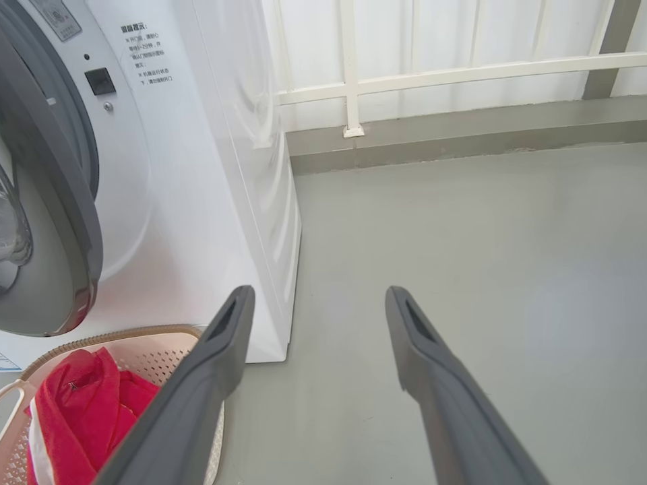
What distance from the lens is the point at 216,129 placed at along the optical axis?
34.9 cm

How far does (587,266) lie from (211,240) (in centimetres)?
76.1

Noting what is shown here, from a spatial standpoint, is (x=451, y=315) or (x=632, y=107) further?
(x=632, y=107)

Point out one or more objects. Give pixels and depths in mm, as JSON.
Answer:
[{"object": "washing machine", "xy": [201, 201], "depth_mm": 378}]

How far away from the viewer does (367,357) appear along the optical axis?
0.588 meters

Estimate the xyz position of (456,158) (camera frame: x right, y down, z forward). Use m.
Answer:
(0.460, -0.289, 1.200)

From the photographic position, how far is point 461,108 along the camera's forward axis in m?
1.375

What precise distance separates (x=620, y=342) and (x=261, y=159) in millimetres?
671

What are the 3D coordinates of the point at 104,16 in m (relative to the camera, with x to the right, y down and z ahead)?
(-0.183, -0.190, 0.277)

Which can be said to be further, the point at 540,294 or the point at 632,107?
the point at 632,107

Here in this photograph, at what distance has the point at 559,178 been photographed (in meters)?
1.012

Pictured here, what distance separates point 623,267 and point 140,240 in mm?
902

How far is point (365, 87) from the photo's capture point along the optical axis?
1234 mm

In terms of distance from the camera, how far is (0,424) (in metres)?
0.539

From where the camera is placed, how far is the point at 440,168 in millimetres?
1164

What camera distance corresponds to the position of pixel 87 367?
42.4 cm

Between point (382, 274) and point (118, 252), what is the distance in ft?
1.746

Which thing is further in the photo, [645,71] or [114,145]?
[645,71]
